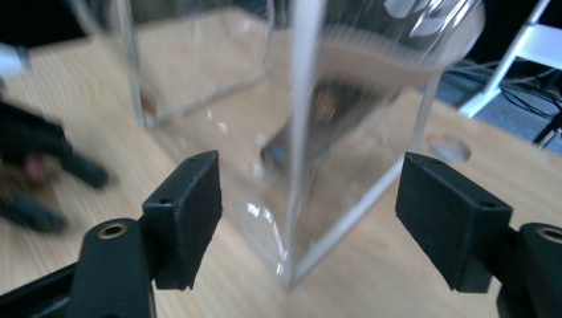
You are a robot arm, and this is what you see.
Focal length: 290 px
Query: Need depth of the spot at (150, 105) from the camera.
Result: 30.5 cm
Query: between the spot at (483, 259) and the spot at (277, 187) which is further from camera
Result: the spot at (277, 187)
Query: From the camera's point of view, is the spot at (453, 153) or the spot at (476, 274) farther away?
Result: the spot at (453, 153)
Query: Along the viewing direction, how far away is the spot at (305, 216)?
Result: 25.5 cm
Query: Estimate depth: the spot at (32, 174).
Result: 25.4 cm
